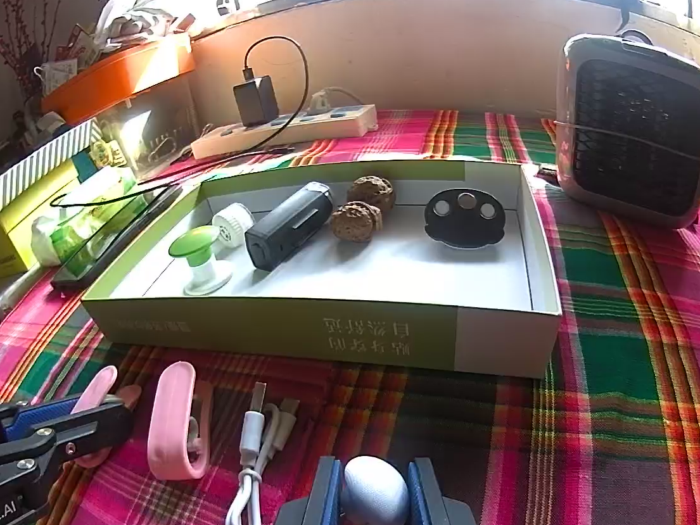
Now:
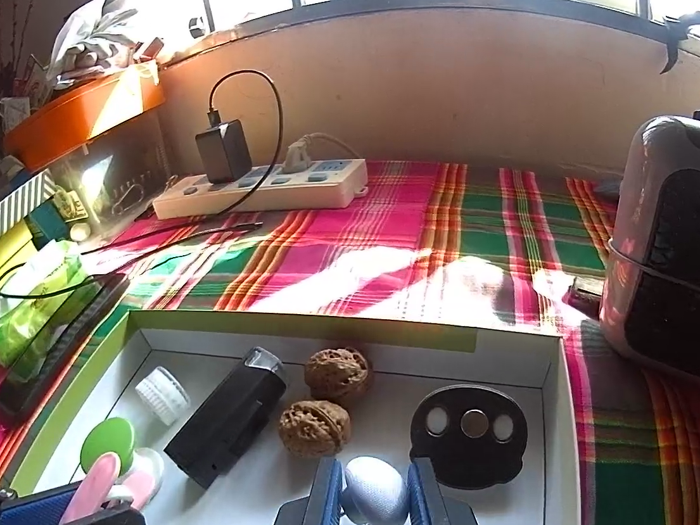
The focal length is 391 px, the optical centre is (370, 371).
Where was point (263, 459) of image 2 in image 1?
[318, 248]
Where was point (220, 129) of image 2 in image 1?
[254, 81]
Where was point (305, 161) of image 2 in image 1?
[326, 107]
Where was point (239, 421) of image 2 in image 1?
[301, 218]
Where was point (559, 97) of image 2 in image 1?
[532, 56]
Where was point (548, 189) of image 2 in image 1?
[524, 124]
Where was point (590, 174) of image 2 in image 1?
hidden
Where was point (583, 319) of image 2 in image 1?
[547, 184]
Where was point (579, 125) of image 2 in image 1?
[550, 77]
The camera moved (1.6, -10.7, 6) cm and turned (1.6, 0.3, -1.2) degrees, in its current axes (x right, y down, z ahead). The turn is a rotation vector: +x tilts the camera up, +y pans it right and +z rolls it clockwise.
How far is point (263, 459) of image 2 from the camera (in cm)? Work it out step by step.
In image 1: (318, 248)
Lens distortion: small
Corrected for the turn = (318, 248) rotated by (-1.6, -0.3, 1.2) degrees = (319, 259)
Shift in y = 259 − 459 = -200 px
Pixels from centre = 259 − 371 = -112 px
Depth = (focal length × move down − pixels from centre × move ahead) ÷ shift = (391 × (-10.7) − (-112) × 6) ÷ (-200) = (-4183.7 − (-672)) ÷ (-200) = -3511.7 ÷ (-200) = 17.6 cm
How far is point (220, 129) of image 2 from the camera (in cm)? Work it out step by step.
In image 1: (254, 81)
Lens distortion: too large to triangulate
Depth by eye ≈ 32.4 cm
